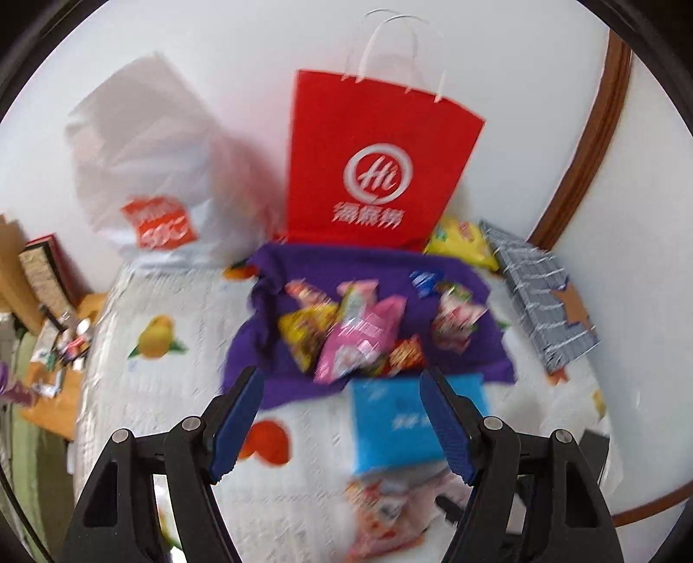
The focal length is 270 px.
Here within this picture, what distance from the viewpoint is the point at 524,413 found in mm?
293

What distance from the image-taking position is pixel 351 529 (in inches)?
7.40

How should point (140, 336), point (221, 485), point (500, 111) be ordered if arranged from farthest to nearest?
point (500, 111) > point (140, 336) > point (221, 485)

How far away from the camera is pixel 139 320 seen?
0.930ft

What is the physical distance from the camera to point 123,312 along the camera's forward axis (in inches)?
11.16

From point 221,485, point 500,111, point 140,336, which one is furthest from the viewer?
point 500,111

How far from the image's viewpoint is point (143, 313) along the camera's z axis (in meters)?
0.291

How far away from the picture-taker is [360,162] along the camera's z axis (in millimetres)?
289

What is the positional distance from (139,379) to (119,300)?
5.51 inches

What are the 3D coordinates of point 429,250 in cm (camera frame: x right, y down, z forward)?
(14.8, -8.5, 42.9)

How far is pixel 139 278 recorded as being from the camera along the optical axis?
0.325 metres

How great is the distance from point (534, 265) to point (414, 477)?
1.778 feet

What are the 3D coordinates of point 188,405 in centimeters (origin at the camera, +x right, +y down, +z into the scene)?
(-16.6, 11.3, 23.8)

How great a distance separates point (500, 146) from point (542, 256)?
30.0 centimetres

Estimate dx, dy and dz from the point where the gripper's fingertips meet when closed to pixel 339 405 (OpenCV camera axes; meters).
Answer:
(-0.002, 0.079, 0.144)

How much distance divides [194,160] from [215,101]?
0.164 m

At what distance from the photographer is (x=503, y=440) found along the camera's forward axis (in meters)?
0.062

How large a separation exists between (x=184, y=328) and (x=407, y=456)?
0.291 metres

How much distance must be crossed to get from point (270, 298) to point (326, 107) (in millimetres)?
235

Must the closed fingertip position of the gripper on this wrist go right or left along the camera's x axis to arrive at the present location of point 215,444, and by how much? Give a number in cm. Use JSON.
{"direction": "left", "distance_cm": 3.8}

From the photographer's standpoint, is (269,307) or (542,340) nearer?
(269,307)

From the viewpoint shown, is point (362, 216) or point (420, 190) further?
point (362, 216)

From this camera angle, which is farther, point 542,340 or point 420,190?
point 542,340

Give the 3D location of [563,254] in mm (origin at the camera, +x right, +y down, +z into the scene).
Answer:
(609, -127, 534)

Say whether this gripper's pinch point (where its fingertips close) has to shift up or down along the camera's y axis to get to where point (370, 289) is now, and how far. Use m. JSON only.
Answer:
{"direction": "up", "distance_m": 0.049}

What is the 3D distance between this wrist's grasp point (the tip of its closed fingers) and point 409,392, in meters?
0.131

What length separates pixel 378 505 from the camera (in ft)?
0.567
